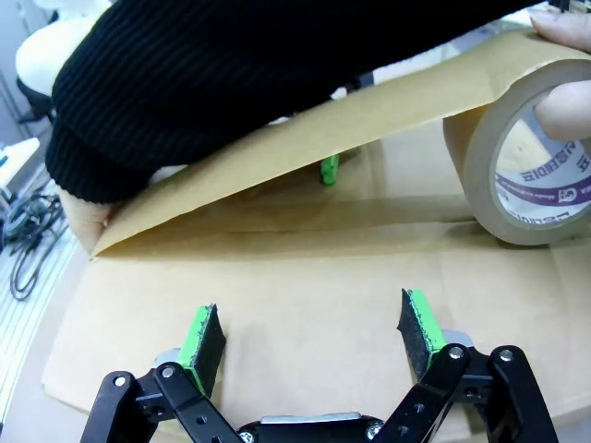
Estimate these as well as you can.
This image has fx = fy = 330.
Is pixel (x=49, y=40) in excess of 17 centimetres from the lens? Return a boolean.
true
